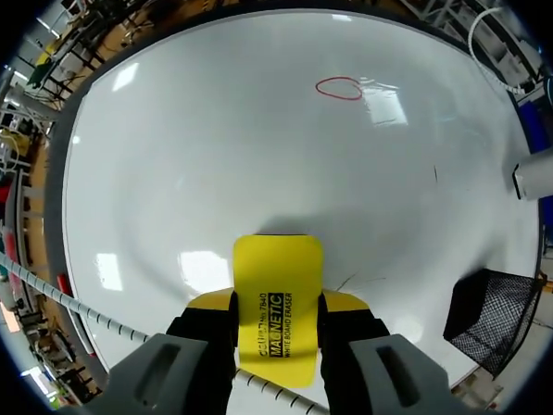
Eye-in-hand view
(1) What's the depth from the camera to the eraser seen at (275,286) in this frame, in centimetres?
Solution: Approximately 9.4 cm.
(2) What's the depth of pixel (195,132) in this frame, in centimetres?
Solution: Approximately 14.3 cm.
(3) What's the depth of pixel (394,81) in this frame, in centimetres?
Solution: Approximately 13.7 cm.
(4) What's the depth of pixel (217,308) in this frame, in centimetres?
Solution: Approximately 7.8 cm.
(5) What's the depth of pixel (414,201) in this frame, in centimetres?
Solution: Approximately 13.0 cm.
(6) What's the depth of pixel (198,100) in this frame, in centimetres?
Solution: Approximately 14.6 cm.
